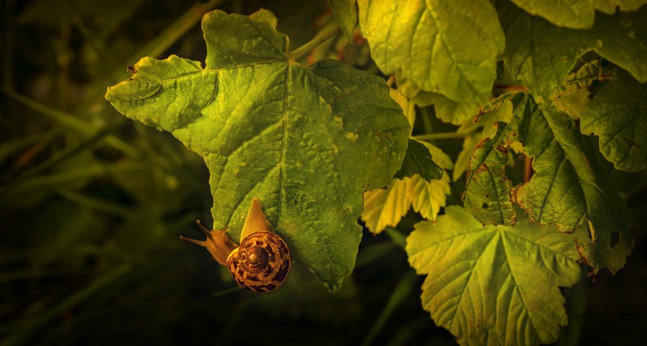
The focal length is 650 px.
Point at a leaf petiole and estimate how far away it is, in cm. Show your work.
Location: (314, 42)
Opposite edges: (289, 58), (339, 26)
Apparent size = √((339 - 289)² + (58 - 26)²) = 59 px
True size ≈ 2.6 cm
Depth = focal length × true size / apparent size = 650 × 2.6 / 59 = 28.6 cm
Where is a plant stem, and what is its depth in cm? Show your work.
Location: (441, 136)
Opposite edges: (411, 137), (471, 133)
Apparent size = √((471 - 411)² + (137 - 133)²) = 60 px
True size ≈ 2.9 cm
Depth = focal length × true size / apparent size = 650 × 2.9 / 60 = 31.4 cm
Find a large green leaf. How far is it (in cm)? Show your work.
Location: (276, 133)
Opposite edges: (146, 58), (361, 197)
Apparent size = √((361 - 146)² + (197 - 58)²) = 256 px
True size ≈ 10.8 cm
Depth = focal length × true size / apparent size = 650 × 10.8 / 256 = 27.4 cm
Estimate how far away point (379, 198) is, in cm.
32.0
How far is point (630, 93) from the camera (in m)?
0.27
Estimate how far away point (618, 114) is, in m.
0.27
